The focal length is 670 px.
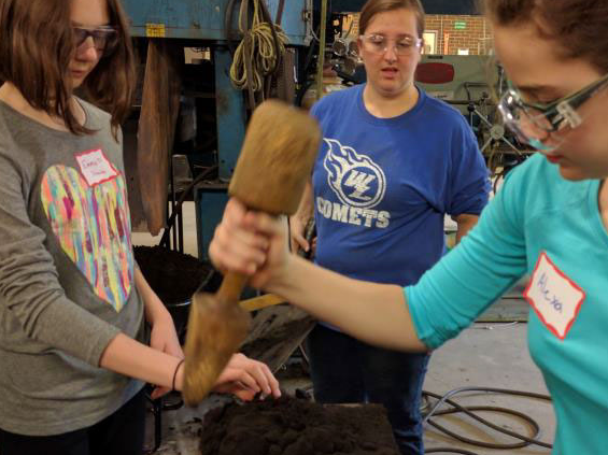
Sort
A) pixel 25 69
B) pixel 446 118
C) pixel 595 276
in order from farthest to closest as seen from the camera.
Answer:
pixel 446 118, pixel 25 69, pixel 595 276

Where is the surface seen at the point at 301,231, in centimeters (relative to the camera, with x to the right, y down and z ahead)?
(-1, 2, 241)

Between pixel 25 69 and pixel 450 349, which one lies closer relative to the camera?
pixel 25 69

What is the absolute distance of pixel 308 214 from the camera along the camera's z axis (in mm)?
2416

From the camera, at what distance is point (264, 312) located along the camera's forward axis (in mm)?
2506

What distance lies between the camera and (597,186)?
821mm

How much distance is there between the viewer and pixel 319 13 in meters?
4.83

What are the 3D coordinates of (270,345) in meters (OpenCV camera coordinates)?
(-0.12, 0.43, 2.39)

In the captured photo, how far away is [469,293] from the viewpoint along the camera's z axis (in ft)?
3.24

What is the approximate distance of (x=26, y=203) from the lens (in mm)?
1254

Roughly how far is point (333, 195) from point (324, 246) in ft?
0.54

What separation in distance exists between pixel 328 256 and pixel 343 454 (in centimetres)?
110

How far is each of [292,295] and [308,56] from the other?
2801 mm

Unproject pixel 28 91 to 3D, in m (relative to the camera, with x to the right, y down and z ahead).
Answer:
(-0.50, -0.24, 1.29)

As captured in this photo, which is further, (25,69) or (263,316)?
(263,316)

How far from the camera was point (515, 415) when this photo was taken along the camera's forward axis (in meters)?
3.00

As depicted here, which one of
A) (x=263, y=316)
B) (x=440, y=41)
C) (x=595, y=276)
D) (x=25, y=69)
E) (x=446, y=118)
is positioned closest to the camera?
(x=595, y=276)

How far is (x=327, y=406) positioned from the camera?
1217mm

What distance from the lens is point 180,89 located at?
3057mm

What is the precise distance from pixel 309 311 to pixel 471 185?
1.12m

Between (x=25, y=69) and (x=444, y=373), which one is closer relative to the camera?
(x=25, y=69)

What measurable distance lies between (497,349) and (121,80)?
2833 millimetres

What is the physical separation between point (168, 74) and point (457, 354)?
2099 mm
